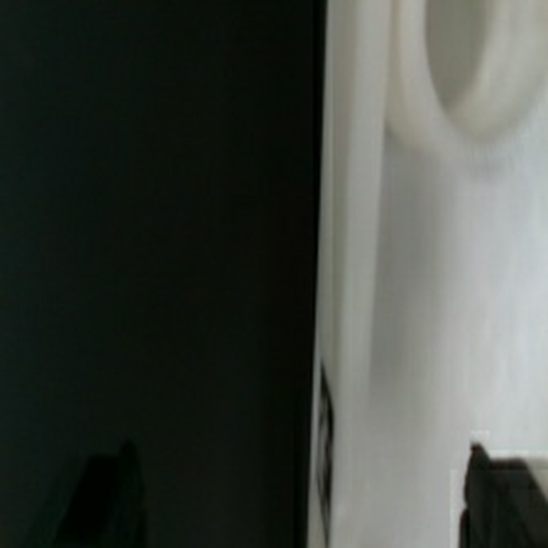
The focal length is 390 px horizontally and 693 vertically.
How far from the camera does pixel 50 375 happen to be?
5.37 inches

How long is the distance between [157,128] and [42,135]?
0.119ft

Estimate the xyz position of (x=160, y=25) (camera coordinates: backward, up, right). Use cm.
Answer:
(-12.2, 4.3, -3.7)

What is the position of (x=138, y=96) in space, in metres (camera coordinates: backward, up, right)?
(-0.125, 0.031, -0.045)

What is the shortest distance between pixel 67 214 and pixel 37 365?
0.109 ft

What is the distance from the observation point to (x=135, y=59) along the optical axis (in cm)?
12.3

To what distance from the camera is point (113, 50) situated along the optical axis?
4.81 inches

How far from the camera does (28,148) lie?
0.409ft

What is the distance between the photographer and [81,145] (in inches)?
4.96

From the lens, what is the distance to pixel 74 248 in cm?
13.0

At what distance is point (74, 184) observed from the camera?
127 millimetres

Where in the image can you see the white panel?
(429, 294)

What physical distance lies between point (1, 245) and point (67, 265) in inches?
0.83

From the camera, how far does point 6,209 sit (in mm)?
127
